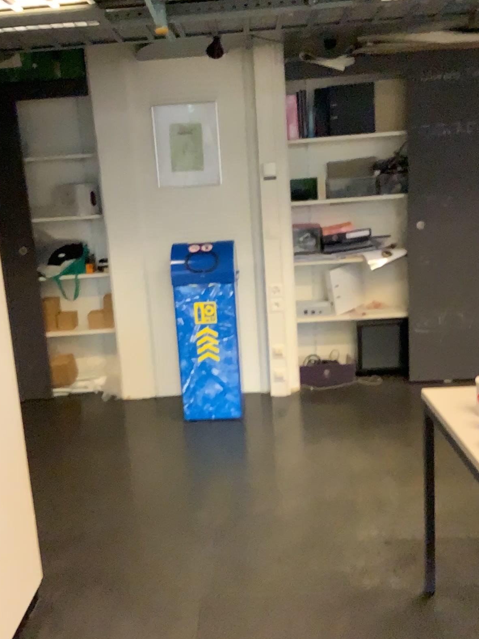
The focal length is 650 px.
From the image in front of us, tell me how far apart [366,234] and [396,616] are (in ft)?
8.94

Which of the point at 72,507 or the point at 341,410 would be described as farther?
the point at 341,410

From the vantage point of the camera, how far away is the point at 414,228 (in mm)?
4231

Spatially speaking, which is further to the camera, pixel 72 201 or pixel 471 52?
pixel 72 201

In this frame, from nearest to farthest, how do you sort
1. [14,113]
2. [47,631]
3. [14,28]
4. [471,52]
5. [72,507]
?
[47,631] → [14,28] → [72,507] → [471,52] → [14,113]

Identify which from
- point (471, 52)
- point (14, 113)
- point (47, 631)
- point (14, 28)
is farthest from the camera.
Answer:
point (14, 113)

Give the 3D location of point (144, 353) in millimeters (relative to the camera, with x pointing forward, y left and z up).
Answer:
(4404, 643, -226)

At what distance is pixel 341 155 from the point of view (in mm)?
4371

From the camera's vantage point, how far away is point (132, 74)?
401cm

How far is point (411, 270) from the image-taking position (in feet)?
14.1

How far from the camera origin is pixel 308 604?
2.28m

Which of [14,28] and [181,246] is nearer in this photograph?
[14,28]

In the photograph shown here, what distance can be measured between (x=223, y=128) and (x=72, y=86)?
3.18 feet

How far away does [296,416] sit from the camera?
4.02 m

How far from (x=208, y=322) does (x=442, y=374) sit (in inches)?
66.7

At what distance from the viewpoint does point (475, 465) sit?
166 cm

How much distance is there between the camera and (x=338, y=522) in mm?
2777

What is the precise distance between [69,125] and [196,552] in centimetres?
305

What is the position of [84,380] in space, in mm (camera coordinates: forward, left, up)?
(4741, 1136, -443)

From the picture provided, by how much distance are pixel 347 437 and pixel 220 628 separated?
5.36 feet

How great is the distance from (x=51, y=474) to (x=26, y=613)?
45.3 inches

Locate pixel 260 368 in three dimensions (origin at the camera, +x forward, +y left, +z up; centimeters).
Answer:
(433, -14, -32)

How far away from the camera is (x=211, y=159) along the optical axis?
13.5ft
